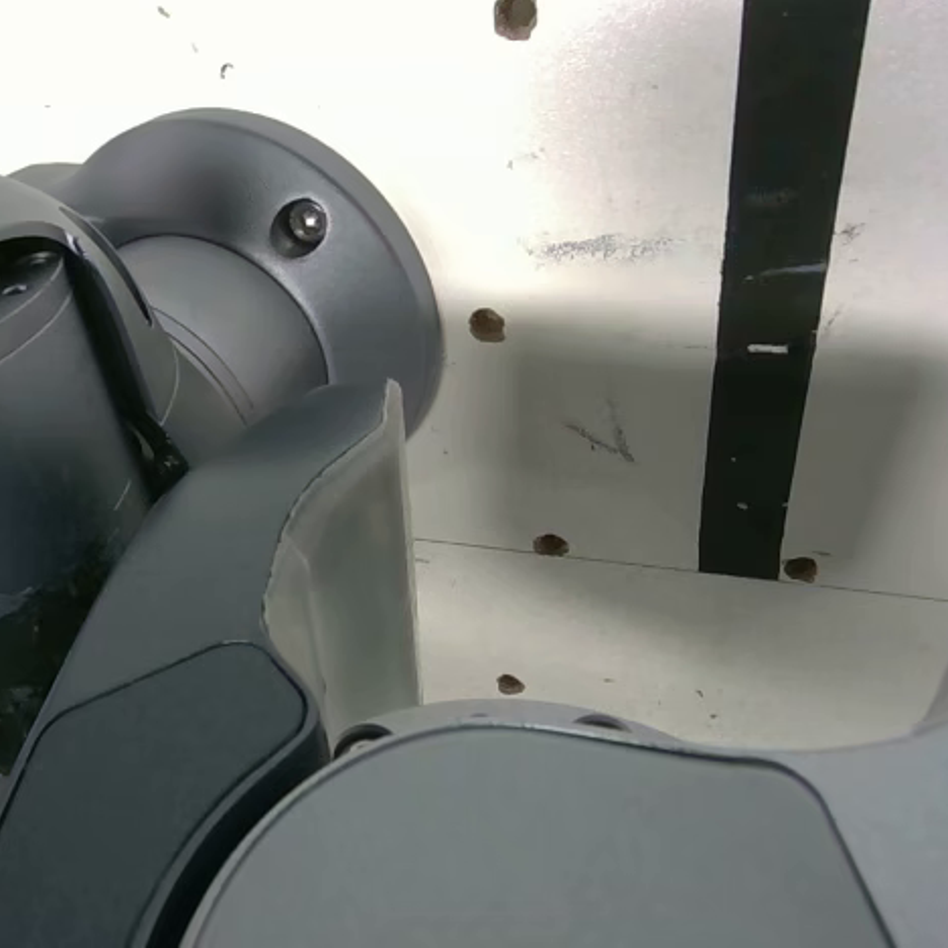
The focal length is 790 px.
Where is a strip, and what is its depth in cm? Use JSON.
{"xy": [801, 21], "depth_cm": 13.6}
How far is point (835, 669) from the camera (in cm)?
21.9
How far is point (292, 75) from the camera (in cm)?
16.9
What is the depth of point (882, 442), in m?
0.176
